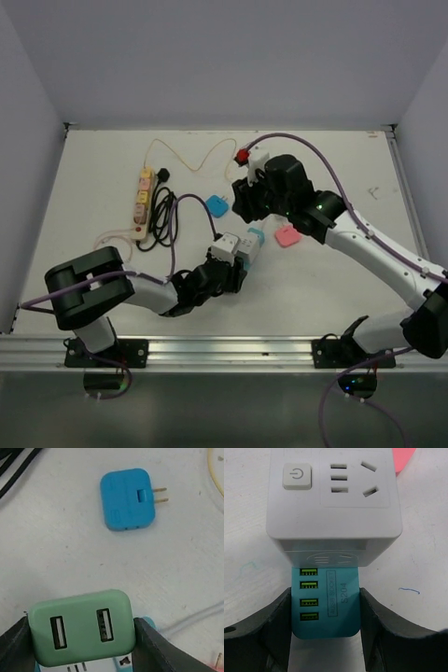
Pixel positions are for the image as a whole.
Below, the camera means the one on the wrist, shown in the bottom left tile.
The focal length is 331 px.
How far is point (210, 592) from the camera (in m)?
0.359
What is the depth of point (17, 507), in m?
0.382
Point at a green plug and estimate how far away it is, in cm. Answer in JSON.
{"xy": [80, 621], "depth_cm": 12.8}
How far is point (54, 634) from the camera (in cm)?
12.8
